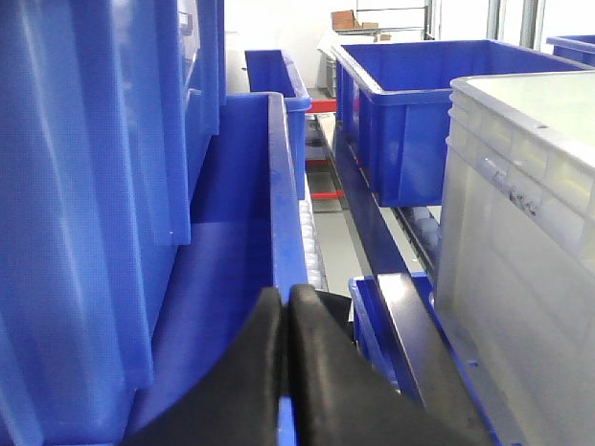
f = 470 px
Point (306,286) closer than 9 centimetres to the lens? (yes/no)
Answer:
no
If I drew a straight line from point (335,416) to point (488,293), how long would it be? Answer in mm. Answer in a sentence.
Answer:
Going straight from point (335,416) to point (488,293) covers 345 millimetres.
